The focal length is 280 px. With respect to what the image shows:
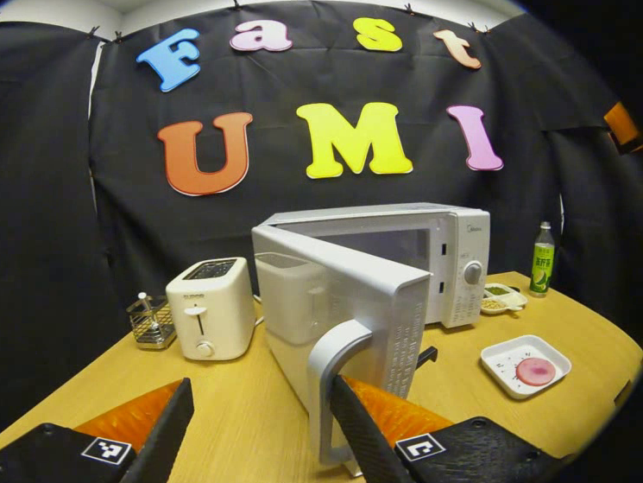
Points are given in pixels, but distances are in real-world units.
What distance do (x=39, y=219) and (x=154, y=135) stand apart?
469 millimetres

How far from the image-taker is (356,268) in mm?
160

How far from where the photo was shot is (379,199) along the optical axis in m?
0.823

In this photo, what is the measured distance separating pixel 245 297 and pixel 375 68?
940 millimetres

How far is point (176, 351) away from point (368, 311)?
17.50 inches

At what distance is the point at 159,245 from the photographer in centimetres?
72.0

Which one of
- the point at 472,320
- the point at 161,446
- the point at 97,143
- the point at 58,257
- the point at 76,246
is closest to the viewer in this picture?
the point at 161,446

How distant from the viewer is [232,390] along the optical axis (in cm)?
32.2

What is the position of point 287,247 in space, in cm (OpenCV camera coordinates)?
(-3.1, 0.6, 25.6)

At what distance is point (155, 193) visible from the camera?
2.331ft

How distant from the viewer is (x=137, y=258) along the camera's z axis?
71.6 cm

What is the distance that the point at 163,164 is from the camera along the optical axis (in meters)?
0.713

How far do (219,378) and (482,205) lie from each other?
94.2cm

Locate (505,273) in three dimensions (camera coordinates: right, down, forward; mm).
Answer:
(595, 94, 736)

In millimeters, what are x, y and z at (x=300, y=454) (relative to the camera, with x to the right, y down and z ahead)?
(-7, 250, 207)

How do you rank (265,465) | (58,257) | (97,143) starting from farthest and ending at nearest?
(97,143) → (58,257) → (265,465)

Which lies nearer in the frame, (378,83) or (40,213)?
(40,213)

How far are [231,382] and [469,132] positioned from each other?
106.4cm

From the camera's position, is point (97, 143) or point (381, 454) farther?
point (97, 143)

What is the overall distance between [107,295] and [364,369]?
33.94 inches

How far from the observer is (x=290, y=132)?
0.778 metres

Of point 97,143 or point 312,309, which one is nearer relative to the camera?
point 312,309

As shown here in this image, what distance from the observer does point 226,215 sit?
29.73 inches
